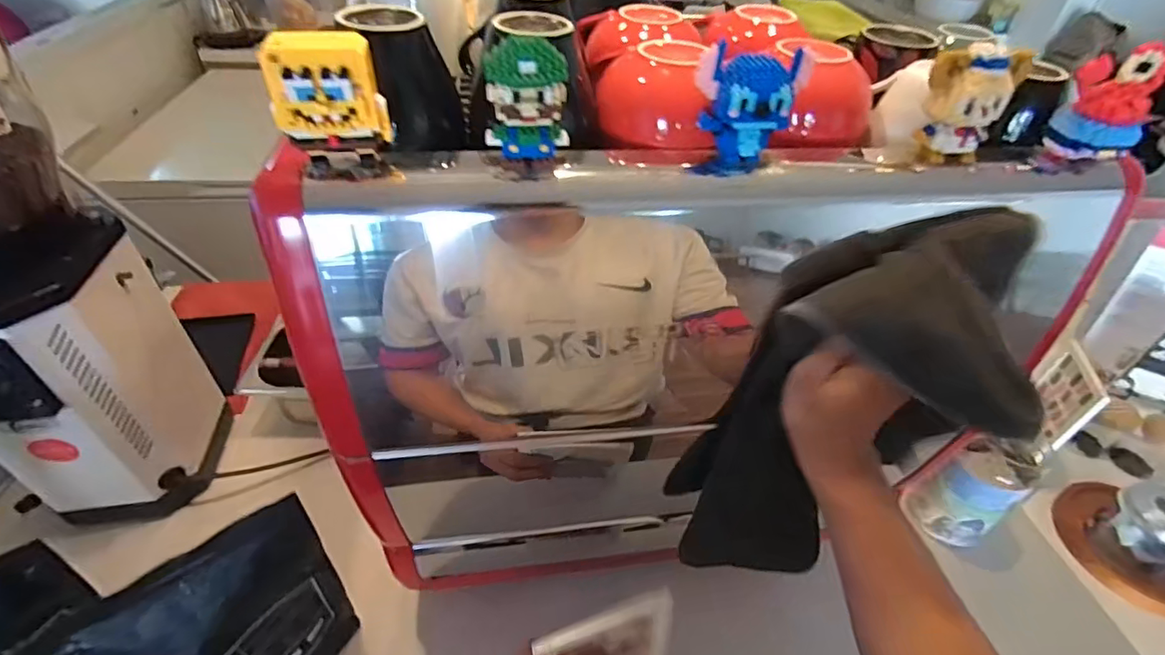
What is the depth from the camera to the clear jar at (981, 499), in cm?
67.8
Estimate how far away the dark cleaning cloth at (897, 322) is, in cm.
38.3
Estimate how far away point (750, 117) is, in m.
0.282
